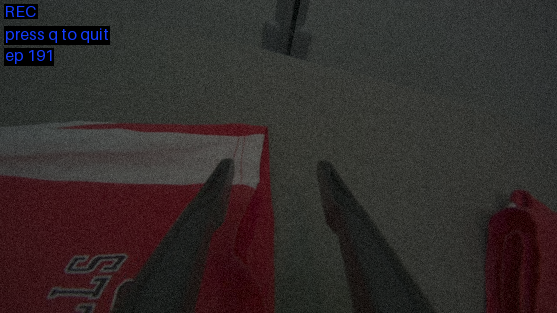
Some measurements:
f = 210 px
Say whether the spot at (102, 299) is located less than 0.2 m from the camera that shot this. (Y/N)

Y.

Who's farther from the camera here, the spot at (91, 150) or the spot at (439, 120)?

The spot at (439, 120).

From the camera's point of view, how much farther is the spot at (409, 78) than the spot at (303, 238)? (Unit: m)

0.349 m.

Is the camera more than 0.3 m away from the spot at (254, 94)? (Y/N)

N.

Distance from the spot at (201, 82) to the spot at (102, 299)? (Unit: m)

0.158 m.

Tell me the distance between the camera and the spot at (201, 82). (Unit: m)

0.183 m.

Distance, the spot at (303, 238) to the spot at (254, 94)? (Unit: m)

0.120 m.

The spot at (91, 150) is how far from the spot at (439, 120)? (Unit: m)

0.288 m.

